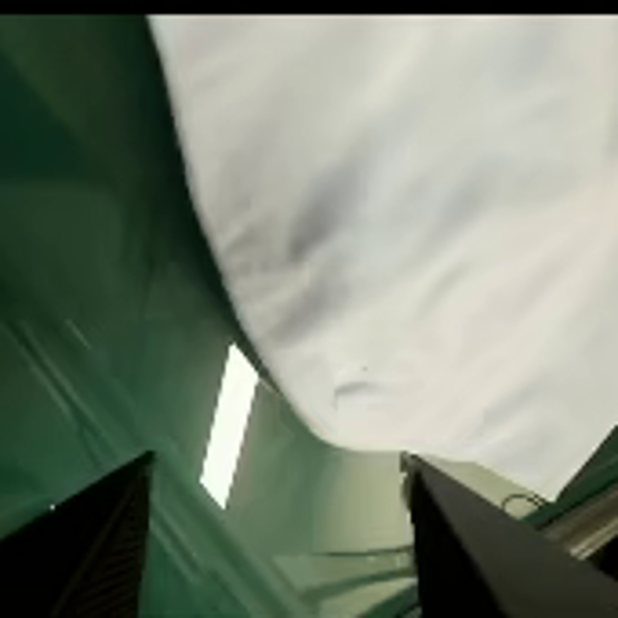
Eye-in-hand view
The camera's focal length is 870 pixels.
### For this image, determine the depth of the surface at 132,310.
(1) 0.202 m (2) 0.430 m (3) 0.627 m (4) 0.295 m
(1) 0.202 m

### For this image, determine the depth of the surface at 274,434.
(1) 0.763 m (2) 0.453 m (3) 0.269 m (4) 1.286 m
(3) 0.269 m

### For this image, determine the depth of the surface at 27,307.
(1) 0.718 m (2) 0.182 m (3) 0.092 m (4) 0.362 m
(2) 0.182 m

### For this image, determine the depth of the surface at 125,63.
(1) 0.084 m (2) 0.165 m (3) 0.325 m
(2) 0.165 m

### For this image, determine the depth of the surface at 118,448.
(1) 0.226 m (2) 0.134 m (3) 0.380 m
(1) 0.226 m

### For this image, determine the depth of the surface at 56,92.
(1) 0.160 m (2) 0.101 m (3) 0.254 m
(1) 0.160 m

